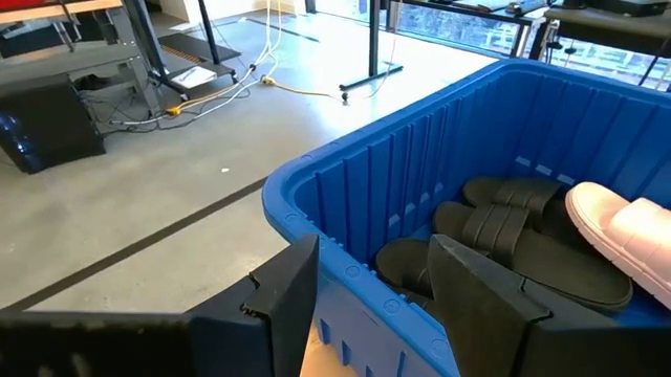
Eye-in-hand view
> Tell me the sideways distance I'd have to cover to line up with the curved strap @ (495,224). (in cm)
right by 18.3 cm
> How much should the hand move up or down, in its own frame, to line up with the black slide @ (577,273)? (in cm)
down by 16.5 cm
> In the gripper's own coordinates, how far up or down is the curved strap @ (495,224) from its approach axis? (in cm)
down by 12.6 cm
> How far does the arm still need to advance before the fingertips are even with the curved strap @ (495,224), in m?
0.285 m
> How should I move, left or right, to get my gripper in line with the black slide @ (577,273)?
right
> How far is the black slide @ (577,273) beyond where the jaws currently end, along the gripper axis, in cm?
23.6 cm
